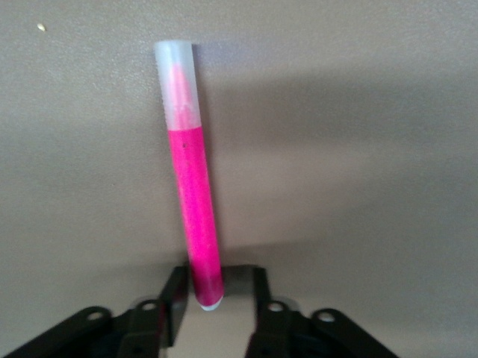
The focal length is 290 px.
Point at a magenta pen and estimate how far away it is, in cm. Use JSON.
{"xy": [190, 187], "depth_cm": 12.7}
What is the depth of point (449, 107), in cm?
12.5
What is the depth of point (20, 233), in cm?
15.3
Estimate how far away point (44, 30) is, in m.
0.12
